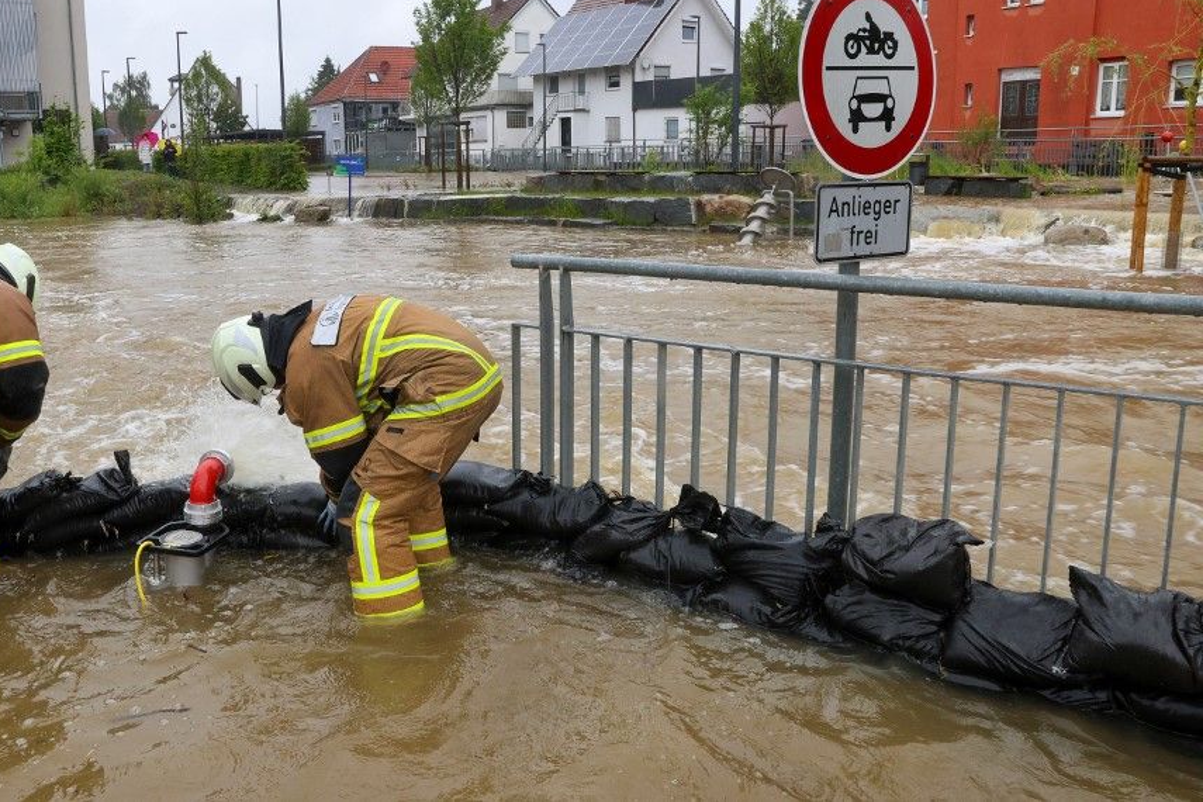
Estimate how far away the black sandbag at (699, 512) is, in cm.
384.4
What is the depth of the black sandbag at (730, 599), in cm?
371.9
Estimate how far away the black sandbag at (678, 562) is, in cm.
388.7
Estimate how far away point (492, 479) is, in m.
4.375
